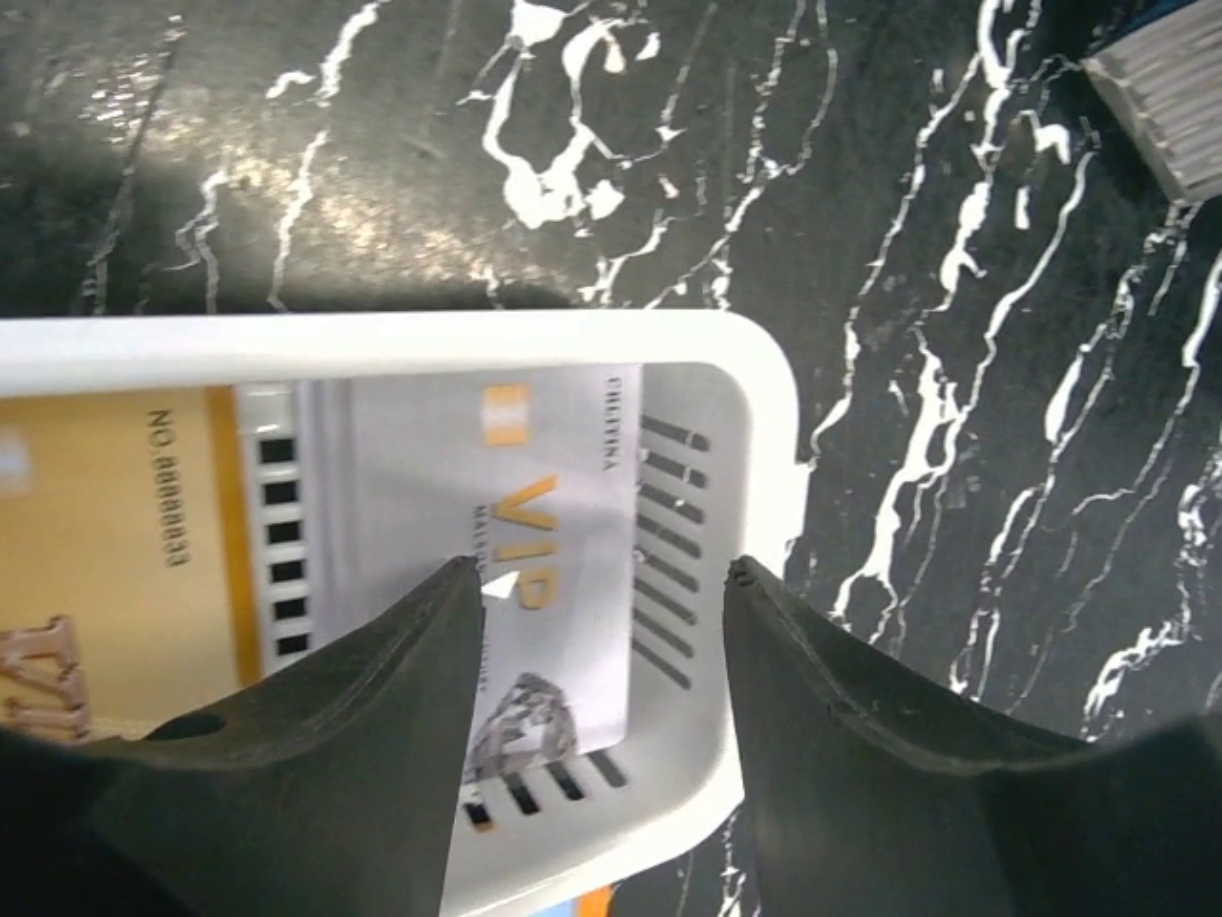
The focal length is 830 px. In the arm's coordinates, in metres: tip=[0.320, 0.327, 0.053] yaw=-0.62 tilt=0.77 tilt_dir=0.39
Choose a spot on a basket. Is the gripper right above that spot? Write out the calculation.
Basket: pixel (589, 820)
Where the gripper would land: (564, 547)
Error right in the image ≈ -0.001 m
Error up in the image ≈ -0.054 m
Image right, in the arm's axes = (cos(yaw), sin(yaw)) = (cos(-0.62), sin(-0.62)) = (0.814, -0.581)
Image up, in the arm's axes = (-sin(yaw), cos(yaw)) = (0.581, 0.814)
Move = error right × image right + error up × image up = -0.001 × (0.814, -0.581) + (-0.054) × (0.581, 0.814) = (-0.032, -0.043) m
New position = tip + move = (0.320, 0.327) + (-0.032, -0.043) = (0.288, 0.284) m
Distance to move = √((-0.032)² + (-0.043)²) = 0.054 m
Lined up (within 0.02 m)? 0.054 ≥ 0.02, so no
